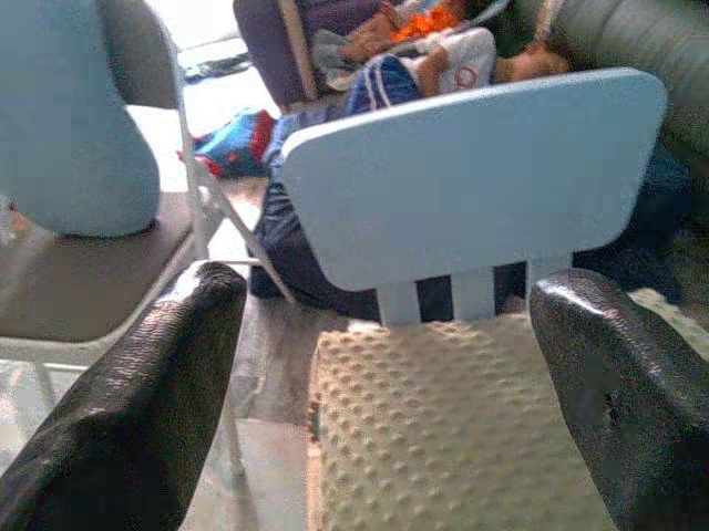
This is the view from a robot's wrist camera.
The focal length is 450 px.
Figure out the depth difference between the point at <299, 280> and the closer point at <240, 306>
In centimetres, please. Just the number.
88.6

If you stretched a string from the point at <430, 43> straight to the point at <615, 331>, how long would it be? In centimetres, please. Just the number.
121.7

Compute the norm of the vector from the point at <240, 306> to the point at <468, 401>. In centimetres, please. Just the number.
38.7

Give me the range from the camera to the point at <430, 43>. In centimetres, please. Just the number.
113.1

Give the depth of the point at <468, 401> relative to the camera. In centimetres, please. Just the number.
44.1

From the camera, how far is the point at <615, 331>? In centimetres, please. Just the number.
7.1

